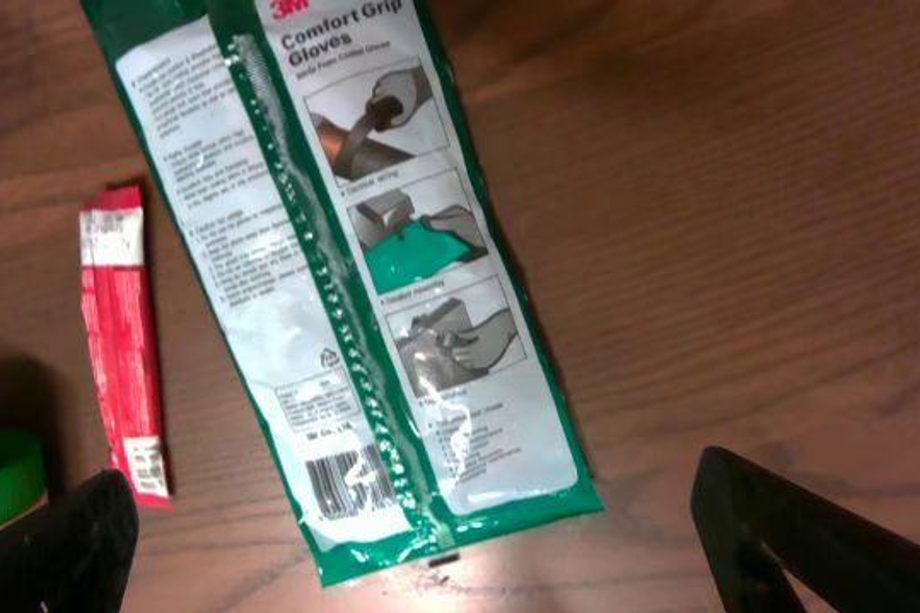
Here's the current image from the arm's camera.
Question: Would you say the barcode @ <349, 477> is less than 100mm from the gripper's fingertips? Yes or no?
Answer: No

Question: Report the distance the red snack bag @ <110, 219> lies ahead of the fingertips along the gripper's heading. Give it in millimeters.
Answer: ~166mm

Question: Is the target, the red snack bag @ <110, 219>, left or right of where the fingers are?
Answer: Left

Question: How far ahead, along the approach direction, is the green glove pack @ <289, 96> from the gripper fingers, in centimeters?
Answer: ~16.8cm

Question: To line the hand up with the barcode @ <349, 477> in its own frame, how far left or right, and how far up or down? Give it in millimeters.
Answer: 24mm to the left, then 105mm down

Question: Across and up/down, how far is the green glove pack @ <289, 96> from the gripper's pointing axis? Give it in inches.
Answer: 1.8in to the left, then 2.2in up

